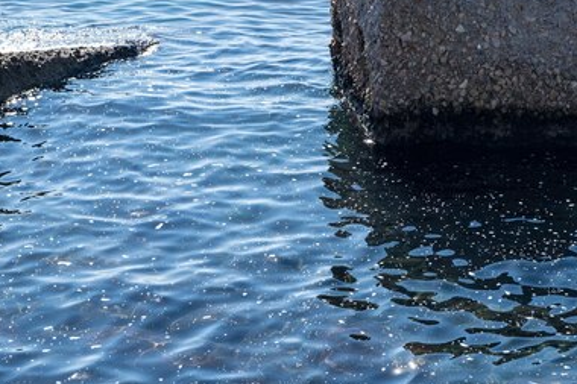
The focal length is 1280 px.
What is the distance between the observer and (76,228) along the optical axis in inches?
527

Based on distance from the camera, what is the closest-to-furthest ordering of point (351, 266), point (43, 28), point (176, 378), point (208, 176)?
point (176, 378), point (351, 266), point (208, 176), point (43, 28)

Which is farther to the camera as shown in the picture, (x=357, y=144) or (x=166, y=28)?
(x=166, y=28)

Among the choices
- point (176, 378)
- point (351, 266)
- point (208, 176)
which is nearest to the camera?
point (176, 378)

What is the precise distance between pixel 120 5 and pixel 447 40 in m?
9.47

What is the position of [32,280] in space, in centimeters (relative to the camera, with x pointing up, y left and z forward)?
(-83, 242, 1230)

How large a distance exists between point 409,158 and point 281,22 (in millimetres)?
7054

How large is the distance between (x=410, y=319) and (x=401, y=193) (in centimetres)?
286

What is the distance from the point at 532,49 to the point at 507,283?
142 inches

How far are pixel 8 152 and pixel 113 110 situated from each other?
69.2 inches

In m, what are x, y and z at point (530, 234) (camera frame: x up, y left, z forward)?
(-0.43, -2.46, 12.93)

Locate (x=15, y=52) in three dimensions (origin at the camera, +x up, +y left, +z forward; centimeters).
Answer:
(193, 375, 1786)

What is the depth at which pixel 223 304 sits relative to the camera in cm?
1175

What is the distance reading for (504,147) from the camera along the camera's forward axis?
14788mm

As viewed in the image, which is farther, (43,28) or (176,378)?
(43,28)

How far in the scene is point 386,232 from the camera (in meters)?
13.1

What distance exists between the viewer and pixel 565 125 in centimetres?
1478

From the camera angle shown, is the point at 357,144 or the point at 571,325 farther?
the point at 357,144

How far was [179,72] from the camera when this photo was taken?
18.4m

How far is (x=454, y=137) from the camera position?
48.5 feet

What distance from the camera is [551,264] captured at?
12.3 m

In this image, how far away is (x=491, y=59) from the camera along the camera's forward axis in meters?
14.4

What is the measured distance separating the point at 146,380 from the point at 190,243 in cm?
272
